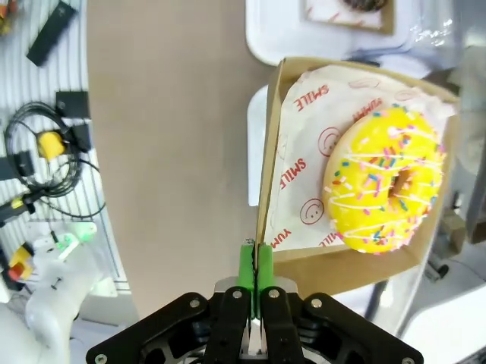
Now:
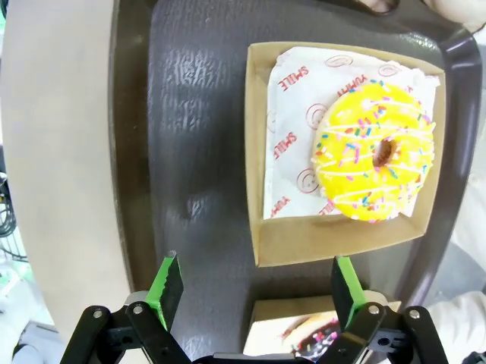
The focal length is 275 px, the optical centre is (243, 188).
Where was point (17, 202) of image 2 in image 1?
[99, 128]
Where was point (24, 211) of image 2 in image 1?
[107, 136]
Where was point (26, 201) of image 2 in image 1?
[112, 124]
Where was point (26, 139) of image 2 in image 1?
[119, 53]
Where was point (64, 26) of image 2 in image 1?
out of view
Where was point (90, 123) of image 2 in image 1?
[200, 31]
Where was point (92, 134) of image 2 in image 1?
[201, 41]
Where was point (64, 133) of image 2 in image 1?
[169, 42]
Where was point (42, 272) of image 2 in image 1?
[122, 213]
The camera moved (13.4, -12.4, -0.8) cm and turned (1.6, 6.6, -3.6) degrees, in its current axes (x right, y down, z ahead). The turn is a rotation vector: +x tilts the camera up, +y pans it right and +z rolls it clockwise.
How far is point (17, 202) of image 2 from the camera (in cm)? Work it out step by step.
Match in image 1: (99, 128)
Lens distortion: too large to triangulate
Depth by eye ≈ 36.5 cm
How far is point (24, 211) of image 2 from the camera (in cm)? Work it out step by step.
Match in image 1: (107, 136)
Lens distortion: too large to triangulate
Depth by eye ≈ 37.3 cm
